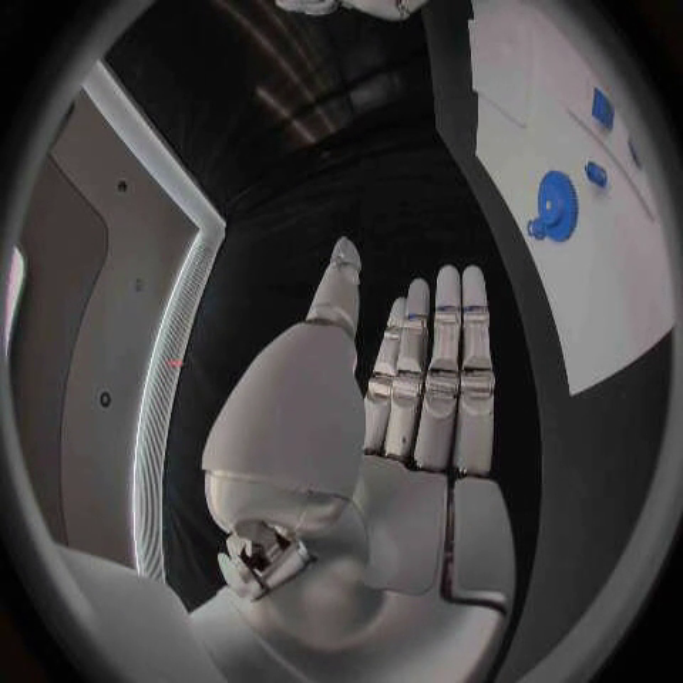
**Question:** Measure the straight-line distance from point (382, 279) to point (185, 329). (in cm) Roughly is fine. Leave out the unit.
**Answer:** 179

**Question:** Of the two, point (382, 279) and point (178, 460), which is closest to the camera?
**Answer:** point (382, 279)

**Question:** In terms of distance to the camera, which is greater: point (185, 329) or point (256, 171)?
**Answer:** point (185, 329)

**Question:** What is the depth value of point (184, 209) (cm)? Roughly is fine. Leave out the unit.
**Answer:** 138

**Question:** Point (474, 167) — depth (cm)? Roughly is fine. Leave out the unit.
**Answer:** 27

**Question:** What's the distance from my viewpoint to point (463, 164) (cm)? Roughly is fine. Leave out the unit.
**Answer:** 32

